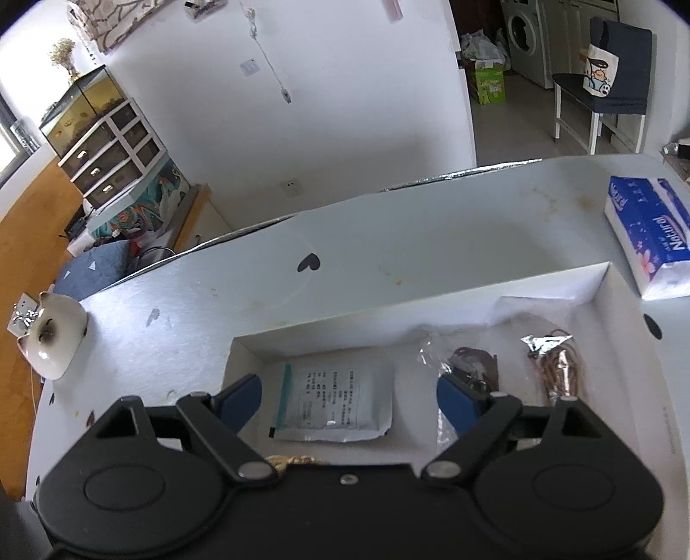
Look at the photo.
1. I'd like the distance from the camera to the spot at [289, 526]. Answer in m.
Approximately 0.04 m
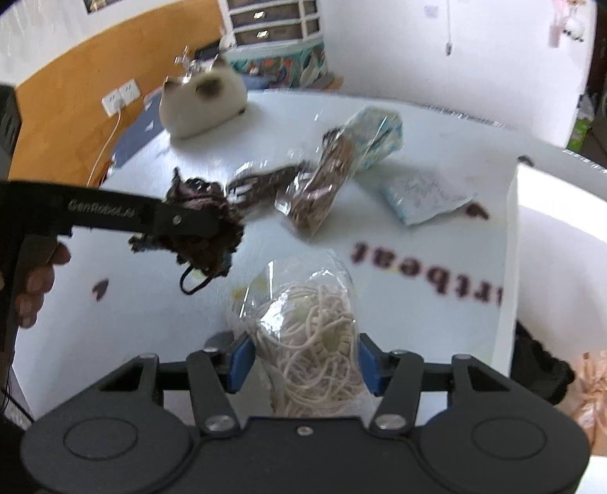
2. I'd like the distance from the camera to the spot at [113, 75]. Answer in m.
Approximately 0.81 m
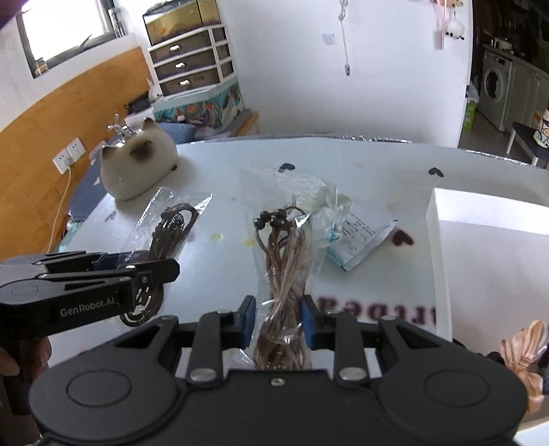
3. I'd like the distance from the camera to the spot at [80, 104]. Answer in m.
Approximately 0.77 m
